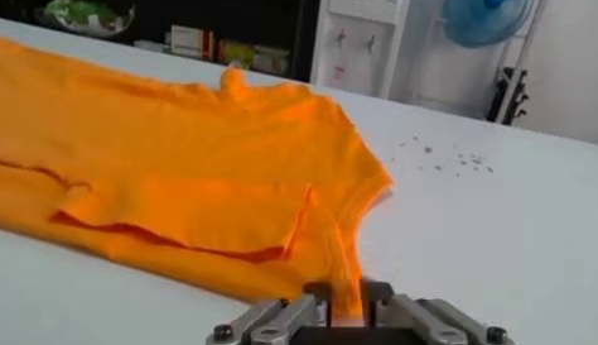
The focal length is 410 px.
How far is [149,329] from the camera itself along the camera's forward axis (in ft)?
0.704

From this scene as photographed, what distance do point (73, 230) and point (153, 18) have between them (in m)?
1.905

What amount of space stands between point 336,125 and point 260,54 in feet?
4.736

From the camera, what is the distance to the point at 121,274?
0.245 metres

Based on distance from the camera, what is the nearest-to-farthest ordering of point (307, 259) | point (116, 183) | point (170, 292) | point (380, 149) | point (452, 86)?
point (170, 292)
point (307, 259)
point (116, 183)
point (380, 149)
point (452, 86)

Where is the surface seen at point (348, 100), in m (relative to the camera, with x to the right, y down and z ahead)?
(0.070, -0.099, 0.574)

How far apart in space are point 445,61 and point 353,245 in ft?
5.603

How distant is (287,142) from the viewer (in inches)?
16.95

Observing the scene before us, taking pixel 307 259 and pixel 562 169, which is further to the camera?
pixel 562 169

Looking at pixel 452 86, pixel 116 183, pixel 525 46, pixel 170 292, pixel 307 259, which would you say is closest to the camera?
pixel 170 292

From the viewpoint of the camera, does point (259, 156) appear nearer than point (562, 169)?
Yes

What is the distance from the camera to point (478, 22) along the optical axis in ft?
4.258

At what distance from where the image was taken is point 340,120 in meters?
0.480

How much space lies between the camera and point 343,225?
1.016 ft

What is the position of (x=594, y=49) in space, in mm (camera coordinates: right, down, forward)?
(1225, -507, 1639)

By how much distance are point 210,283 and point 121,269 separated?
5.3 centimetres

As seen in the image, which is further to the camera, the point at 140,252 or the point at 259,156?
the point at 259,156

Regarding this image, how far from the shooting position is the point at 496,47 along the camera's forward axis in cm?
170.8

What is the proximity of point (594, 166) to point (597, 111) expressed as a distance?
1599 millimetres

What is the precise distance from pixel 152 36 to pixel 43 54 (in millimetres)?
1564

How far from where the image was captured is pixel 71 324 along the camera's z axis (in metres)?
0.212

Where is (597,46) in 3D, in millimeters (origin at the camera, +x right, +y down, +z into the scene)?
(1231, -521, 1632)

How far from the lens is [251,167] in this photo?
0.376m
